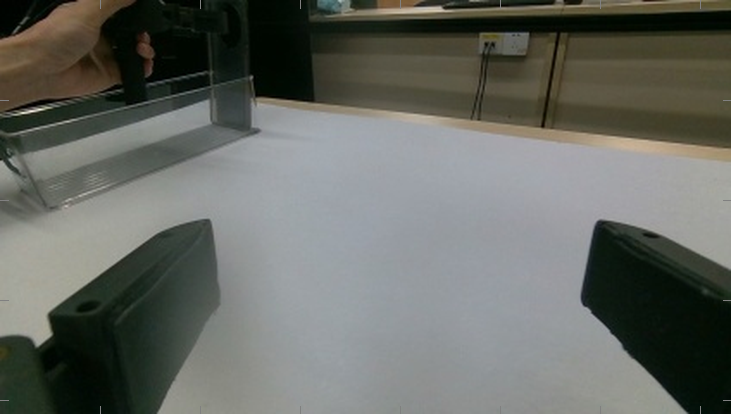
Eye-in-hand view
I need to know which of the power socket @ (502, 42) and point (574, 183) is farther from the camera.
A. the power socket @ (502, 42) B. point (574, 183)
A
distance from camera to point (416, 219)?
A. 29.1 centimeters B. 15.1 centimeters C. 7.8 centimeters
A
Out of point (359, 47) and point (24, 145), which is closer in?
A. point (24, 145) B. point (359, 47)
A
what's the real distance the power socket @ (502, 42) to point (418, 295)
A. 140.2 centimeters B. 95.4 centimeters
A
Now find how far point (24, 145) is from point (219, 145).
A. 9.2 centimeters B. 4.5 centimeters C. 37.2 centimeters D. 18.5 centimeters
D
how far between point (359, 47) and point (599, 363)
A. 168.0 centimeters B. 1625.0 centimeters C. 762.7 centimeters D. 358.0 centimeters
A
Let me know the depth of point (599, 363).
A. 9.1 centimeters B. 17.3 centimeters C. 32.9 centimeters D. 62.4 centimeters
B
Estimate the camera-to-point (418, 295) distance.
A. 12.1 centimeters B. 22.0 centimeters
B
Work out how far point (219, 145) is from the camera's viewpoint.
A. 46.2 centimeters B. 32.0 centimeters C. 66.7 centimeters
A
